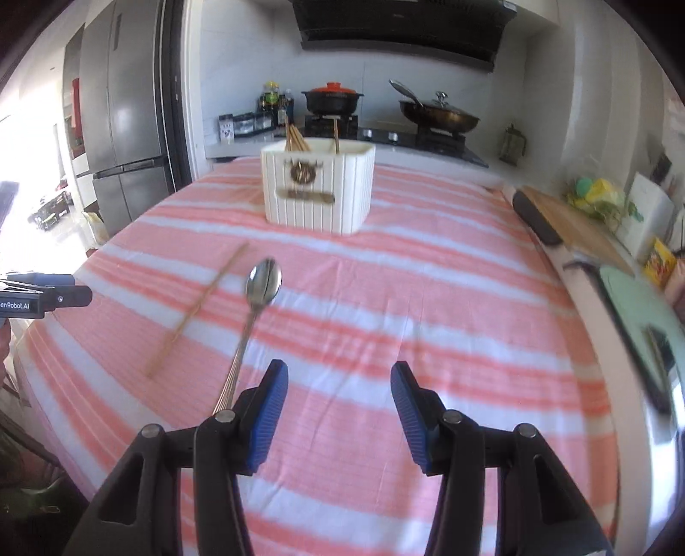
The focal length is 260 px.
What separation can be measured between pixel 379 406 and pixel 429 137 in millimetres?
949

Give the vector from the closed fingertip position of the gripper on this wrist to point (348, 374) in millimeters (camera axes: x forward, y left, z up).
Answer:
(93, -8, -32)

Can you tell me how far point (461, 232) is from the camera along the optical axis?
419mm

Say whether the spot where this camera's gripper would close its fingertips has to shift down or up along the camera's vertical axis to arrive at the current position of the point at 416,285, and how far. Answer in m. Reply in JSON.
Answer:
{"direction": "up", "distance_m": 0.049}

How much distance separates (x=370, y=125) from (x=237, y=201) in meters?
0.962

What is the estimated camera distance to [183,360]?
0.219 meters

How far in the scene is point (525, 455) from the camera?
0.052 metres

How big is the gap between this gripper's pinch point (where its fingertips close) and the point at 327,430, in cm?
8.7

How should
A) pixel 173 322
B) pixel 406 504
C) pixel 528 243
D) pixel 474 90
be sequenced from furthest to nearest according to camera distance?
pixel 474 90
pixel 528 243
pixel 173 322
pixel 406 504

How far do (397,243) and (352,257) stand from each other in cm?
8.0

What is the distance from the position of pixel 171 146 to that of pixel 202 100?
0.207 m

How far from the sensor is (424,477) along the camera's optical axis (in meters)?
0.152

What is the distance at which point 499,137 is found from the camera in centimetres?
92.5

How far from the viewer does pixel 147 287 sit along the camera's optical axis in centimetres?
29.1

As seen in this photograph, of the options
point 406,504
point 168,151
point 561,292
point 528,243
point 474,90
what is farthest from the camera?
point 474,90

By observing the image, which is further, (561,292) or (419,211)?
(419,211)

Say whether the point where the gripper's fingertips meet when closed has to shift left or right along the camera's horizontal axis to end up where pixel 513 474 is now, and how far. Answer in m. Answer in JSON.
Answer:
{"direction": "right", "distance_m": 0.050}

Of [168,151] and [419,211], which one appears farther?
[168,151]

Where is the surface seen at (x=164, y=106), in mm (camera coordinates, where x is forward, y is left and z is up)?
(606, 629, 686)

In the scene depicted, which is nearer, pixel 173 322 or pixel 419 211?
pixel 173 322

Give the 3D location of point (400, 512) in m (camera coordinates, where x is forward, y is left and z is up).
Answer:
(0.133, -0.043, -0.150)

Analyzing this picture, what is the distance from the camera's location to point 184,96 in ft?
1.911

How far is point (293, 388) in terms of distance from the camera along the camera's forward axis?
0.210m

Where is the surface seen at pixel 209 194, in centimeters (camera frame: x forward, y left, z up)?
(52.3, 29.7, 23.4)

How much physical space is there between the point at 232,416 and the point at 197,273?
11.65 inches

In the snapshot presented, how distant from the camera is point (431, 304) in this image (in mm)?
291

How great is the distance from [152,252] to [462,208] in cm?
61.2
